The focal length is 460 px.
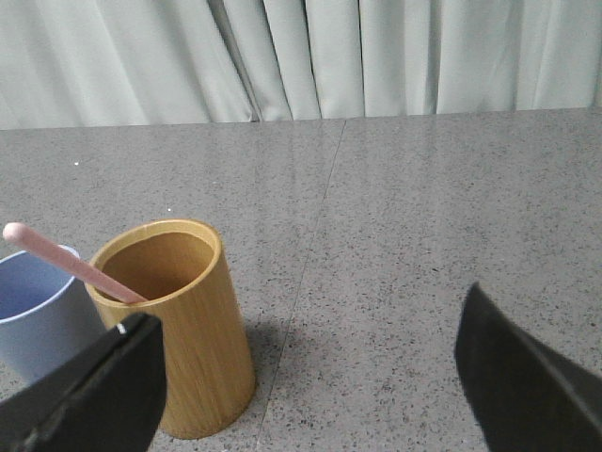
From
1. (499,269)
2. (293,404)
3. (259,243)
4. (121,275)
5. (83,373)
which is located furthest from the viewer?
(259,243)

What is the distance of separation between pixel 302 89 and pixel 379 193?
0.267 metres

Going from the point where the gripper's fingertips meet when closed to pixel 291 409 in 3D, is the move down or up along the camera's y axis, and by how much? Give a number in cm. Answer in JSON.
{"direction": "down", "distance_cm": 10.5}

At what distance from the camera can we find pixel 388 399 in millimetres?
327

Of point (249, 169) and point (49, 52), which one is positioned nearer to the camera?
point (249, 169)

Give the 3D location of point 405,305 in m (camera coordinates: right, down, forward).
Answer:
(0.092, 0.077, 0.398)

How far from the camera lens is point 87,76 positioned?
31.63 inches

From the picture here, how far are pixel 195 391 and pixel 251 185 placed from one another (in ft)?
1.126

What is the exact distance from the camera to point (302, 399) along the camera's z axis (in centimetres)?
33.6

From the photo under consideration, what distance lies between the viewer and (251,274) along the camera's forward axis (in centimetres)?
45.7

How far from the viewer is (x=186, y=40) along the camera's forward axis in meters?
0.741

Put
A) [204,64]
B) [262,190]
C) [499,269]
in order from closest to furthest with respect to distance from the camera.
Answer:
1. [499,269]
2. [262,190]
3. [204,64]

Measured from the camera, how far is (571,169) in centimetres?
53.8

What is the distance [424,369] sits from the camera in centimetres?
34.4

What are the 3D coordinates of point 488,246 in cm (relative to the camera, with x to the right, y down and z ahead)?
(18.3, 3.0, 44.7)

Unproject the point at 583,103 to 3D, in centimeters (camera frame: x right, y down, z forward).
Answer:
(40.4, -15.8, 66.2)

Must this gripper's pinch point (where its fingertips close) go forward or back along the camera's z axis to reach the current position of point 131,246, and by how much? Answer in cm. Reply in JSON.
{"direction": "forward", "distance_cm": 19.2}

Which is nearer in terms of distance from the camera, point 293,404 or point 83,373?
point 83,373

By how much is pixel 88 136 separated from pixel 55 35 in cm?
16.8

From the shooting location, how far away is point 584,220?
1.510ft

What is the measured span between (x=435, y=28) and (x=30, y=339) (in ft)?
1.997

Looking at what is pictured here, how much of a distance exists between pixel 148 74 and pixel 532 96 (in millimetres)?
598

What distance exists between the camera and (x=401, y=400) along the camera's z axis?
0.325 m

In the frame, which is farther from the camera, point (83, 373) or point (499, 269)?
point (499, 269)

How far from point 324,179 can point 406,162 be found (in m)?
0.110

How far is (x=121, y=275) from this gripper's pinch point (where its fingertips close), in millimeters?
228

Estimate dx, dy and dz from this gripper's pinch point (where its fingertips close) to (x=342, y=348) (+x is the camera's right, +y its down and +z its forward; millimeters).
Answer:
(33, 74, 252)
